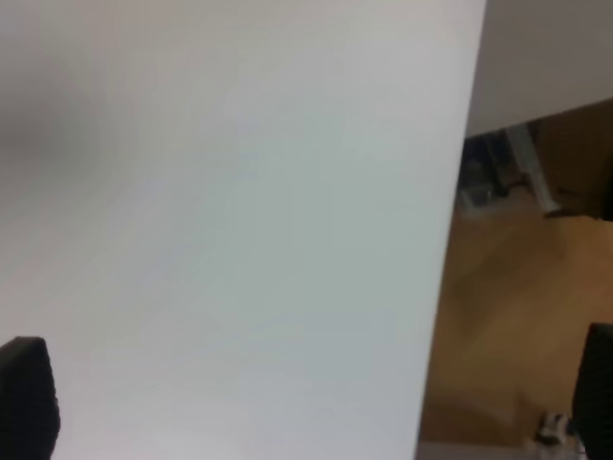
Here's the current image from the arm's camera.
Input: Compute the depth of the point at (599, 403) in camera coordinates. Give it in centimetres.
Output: 11
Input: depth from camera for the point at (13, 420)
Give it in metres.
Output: 0.10
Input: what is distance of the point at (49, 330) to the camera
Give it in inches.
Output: 9
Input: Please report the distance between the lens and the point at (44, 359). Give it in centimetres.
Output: 11
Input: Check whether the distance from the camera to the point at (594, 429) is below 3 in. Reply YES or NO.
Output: NO
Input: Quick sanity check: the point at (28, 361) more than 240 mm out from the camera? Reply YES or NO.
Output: NO
